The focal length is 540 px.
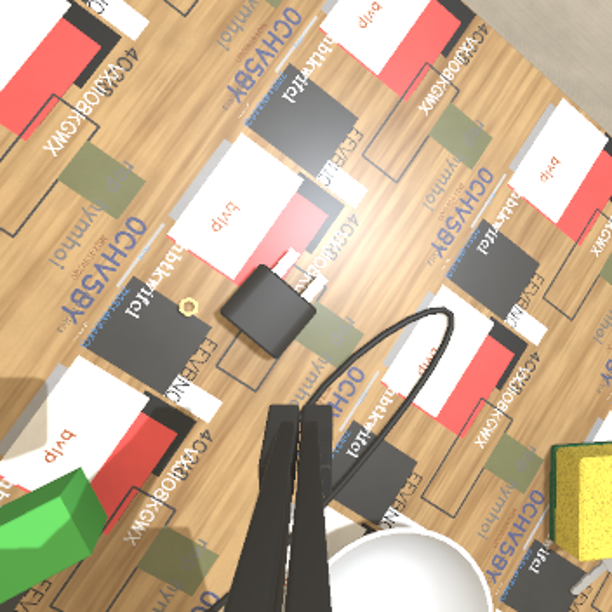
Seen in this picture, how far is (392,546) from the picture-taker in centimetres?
32.8

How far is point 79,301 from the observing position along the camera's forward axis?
0.989 ft

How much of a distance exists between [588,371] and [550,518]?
0.338ft

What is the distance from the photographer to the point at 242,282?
31.6 cm

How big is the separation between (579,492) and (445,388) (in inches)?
4.06

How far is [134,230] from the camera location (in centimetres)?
30.6

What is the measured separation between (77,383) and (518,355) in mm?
269

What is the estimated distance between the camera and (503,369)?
0.348 m

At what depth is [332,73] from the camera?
323 mm

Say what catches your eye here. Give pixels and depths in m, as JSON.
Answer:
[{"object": "key", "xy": [600, 571], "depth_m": 0.361}, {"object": "plug", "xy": [272, 306], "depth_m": 0.302}, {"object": "block", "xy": [32, 538], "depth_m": 0.258}]

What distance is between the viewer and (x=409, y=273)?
334 mm

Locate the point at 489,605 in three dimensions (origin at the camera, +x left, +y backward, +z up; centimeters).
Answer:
(-10.9, -31.5, -17.8)

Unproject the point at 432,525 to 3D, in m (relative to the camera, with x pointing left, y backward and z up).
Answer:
(-0.081, -0.341, -0.141)

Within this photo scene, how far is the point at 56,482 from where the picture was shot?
11.49 inches
